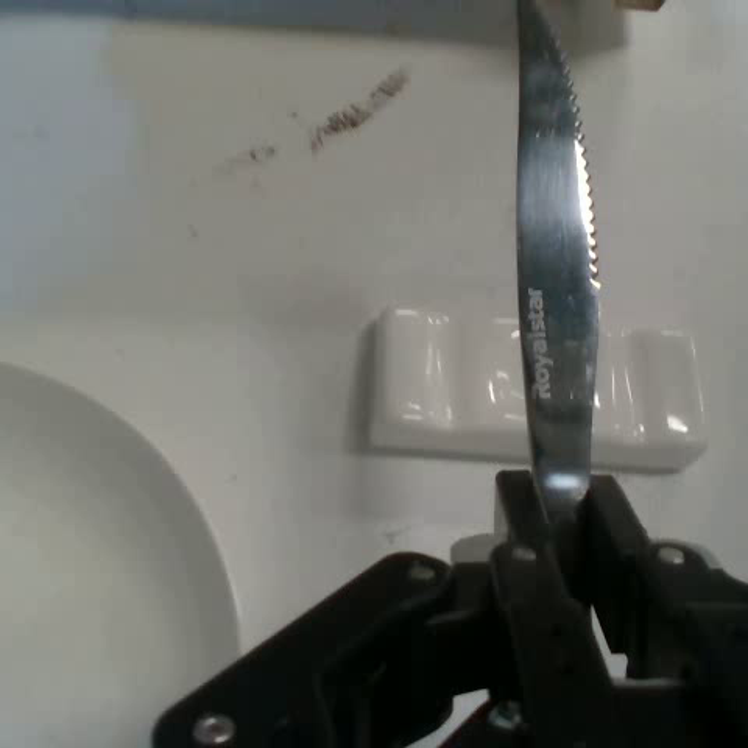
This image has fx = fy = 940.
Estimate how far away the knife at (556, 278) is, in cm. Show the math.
Actual span ~ 1.4 cm
Edge pixels: (517, 280), (595, 278)
Span in pixels = sqrt((595 - 517)**2 + (280 - 278)**2) = 78 px
Distance = focal length * actual span / span in pixels = 940 * 1.4 / 78 = 16.9 cm
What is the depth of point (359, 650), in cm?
11.9
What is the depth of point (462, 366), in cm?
29.1
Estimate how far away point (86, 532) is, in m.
0.27
